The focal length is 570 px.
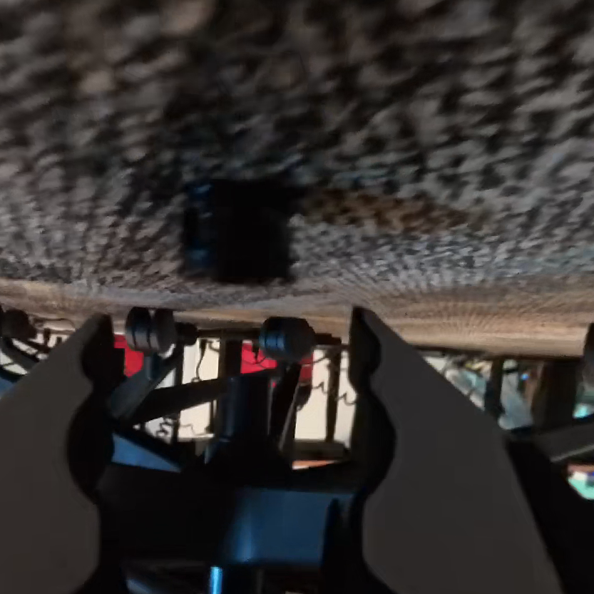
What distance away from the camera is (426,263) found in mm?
223

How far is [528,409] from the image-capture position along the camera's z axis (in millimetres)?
4114

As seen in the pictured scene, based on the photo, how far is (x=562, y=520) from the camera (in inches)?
3.09

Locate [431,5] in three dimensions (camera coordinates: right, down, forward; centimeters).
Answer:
(1.3, -2.8, 6.5)

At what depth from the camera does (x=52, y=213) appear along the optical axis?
6.30 inches

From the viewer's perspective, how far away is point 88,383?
100 millimetres

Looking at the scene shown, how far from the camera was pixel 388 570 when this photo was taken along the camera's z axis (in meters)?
0.068

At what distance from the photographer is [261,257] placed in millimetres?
140

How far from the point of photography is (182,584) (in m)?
0.233

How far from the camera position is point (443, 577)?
0.224ft
